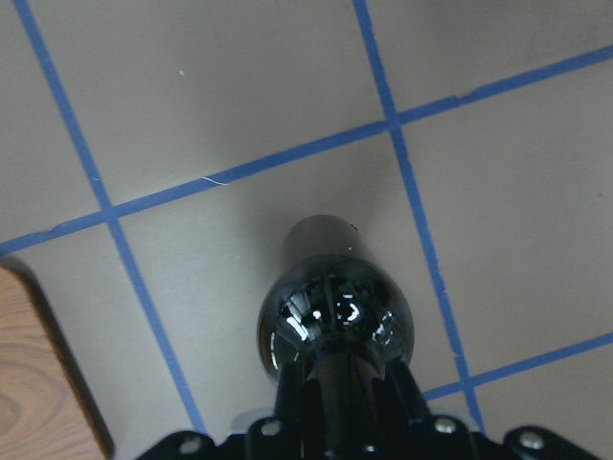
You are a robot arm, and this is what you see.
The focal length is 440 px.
Prompt: how far apart the spot at pixel (469, 126) and the spot at pixel (508, 444)
Give it in centimeters. Round it.
Response: Roughly 30 cm.

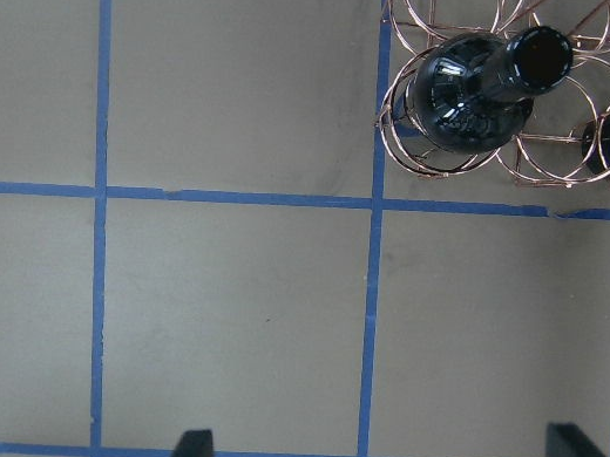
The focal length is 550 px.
Prompt: how far apart the spot at pixel (333, 353) and the spot at pixel (53, 65)
Give it in centimeters. Round it.
Response: Roughly 35 cm.

